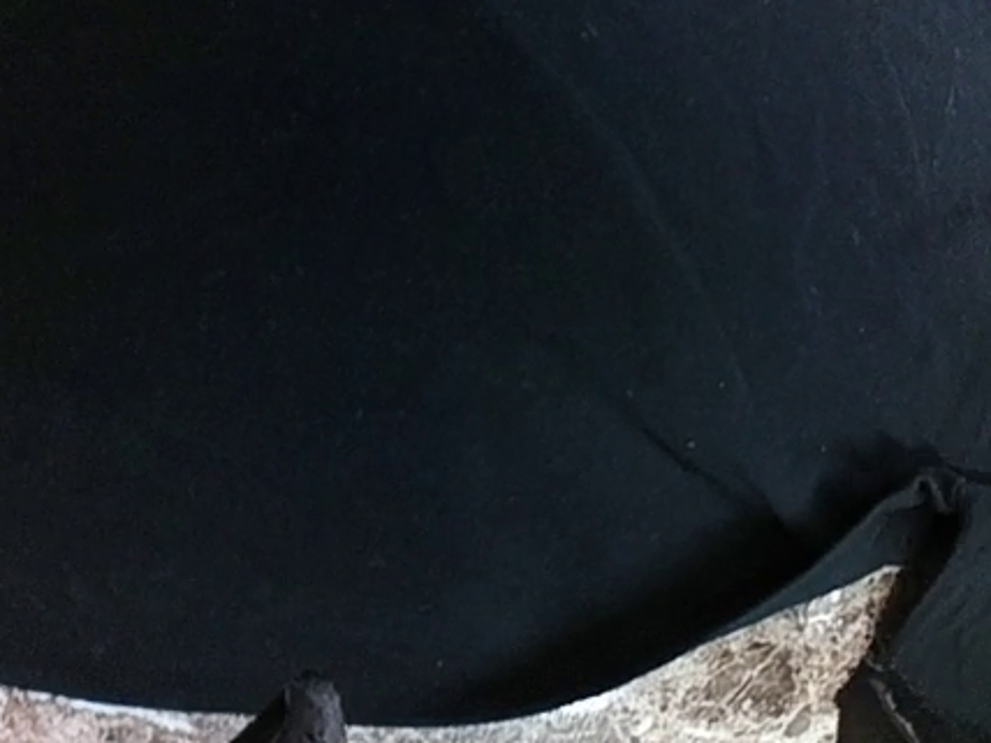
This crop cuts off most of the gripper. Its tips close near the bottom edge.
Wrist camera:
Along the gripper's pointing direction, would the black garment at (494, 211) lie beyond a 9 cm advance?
yes
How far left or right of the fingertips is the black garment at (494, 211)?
2.6 cm left
